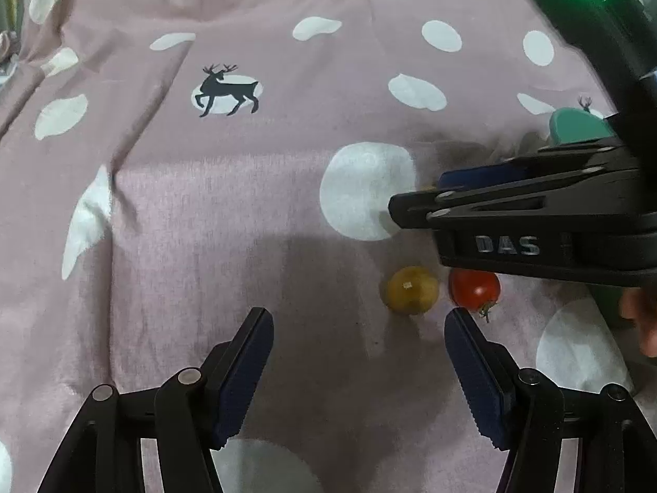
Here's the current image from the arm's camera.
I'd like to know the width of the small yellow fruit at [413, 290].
1.1 in.
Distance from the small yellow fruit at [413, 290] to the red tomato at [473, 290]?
1.5 in.
